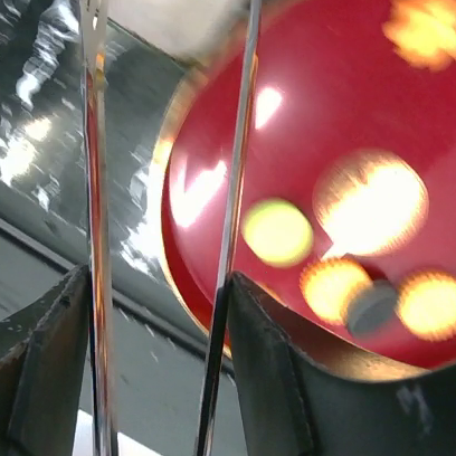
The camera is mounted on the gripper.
### Depth to the red plate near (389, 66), please. Tell me briefly.
I'd say 27.6 centimetres.

### From this vantage point, how far off is the gold emblem near (431, 27)? Tell me briefly.
That's 25.5 centimetres.

### You're trying to reach the gold emblem near (431, 27). Move left or right? Tell me briefly.
My answer: right.

### To grab the red plate, do I steer left or right? Tell me briefly.
It's right for the red plate.

